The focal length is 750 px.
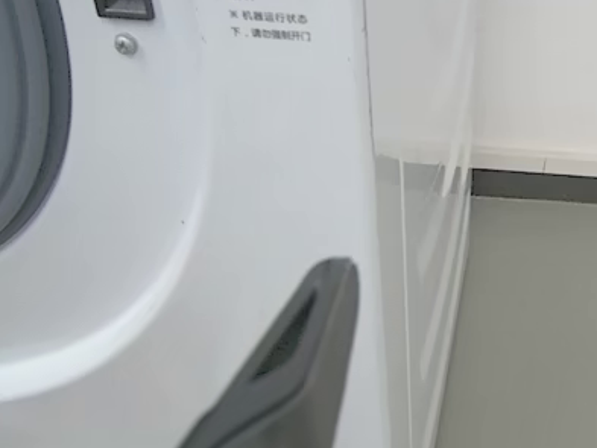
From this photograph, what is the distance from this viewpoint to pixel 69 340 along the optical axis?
46.0 centimetres

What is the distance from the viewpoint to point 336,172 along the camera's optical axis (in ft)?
1.049

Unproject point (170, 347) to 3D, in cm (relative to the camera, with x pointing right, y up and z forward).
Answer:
(-6.3, -6.4, 41.5)

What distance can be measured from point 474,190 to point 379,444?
0.635m

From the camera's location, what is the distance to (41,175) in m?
0.395

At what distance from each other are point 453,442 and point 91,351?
1.252 feet

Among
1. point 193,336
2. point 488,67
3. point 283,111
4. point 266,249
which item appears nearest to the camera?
point 283,111

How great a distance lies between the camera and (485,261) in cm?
90.0

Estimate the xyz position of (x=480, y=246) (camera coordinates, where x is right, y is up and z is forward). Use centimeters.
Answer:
(22.5, -2.8, 92.6)

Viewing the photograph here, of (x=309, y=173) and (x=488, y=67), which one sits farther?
(x=488, y=67)

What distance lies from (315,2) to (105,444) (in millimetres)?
318

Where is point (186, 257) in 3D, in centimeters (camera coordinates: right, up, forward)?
(-5.0, -1.5, 37.3)

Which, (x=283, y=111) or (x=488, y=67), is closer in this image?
(x=283, y=111)

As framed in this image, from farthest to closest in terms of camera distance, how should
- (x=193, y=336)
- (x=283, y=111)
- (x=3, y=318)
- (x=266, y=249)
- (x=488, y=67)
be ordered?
(x=488, y=67) → (x=3, y=318) → (x=193, y=336) → (x=266, y=249) → (x=283, y=111)

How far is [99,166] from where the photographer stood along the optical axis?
1.255 feet

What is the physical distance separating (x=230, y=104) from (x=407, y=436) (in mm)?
262

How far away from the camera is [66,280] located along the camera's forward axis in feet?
1.434

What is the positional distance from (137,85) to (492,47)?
62.8 centimetres

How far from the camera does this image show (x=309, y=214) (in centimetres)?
33.7

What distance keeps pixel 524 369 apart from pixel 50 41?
568 millimetres

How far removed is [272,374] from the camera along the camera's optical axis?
0.092 meters

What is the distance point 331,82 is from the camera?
0.295 m

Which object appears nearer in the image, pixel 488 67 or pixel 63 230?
pixel 63 230
